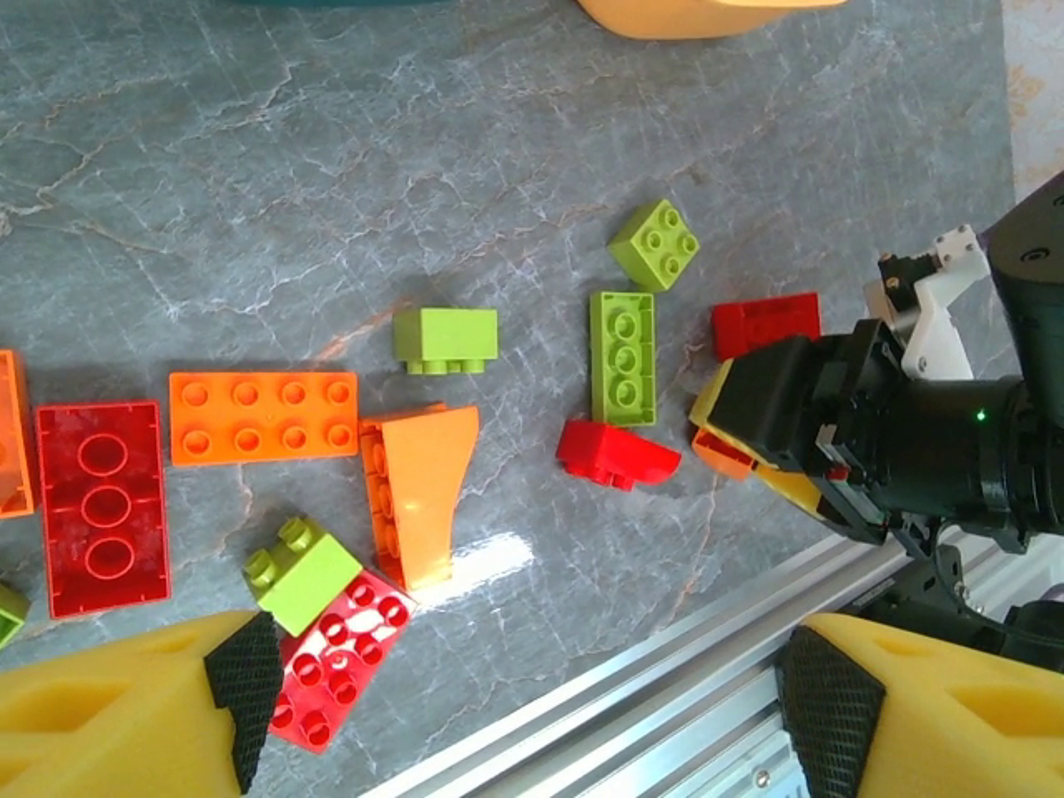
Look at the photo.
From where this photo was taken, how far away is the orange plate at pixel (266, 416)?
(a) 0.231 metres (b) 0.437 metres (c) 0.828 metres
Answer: (a)
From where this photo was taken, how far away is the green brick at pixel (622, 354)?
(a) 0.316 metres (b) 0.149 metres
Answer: (a)
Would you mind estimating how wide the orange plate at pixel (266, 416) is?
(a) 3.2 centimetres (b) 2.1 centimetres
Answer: (a)
